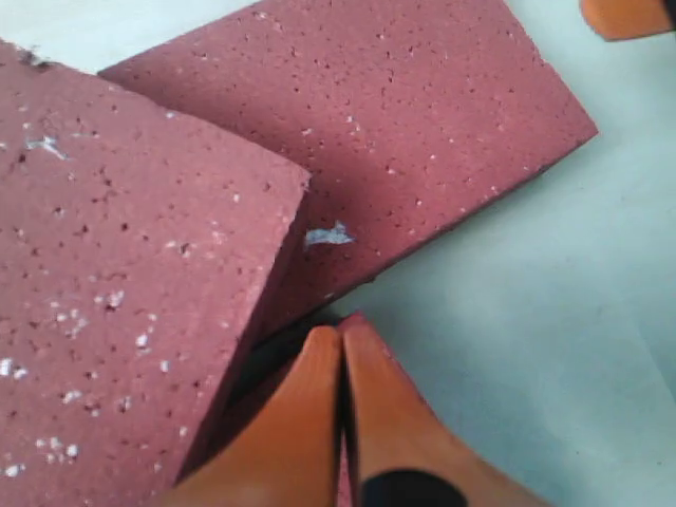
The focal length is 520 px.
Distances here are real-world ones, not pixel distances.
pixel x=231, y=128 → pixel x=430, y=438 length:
15 cm
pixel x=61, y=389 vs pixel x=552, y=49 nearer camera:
pixel x=61, y=389
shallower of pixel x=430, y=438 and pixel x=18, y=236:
pixel x=430, y=438
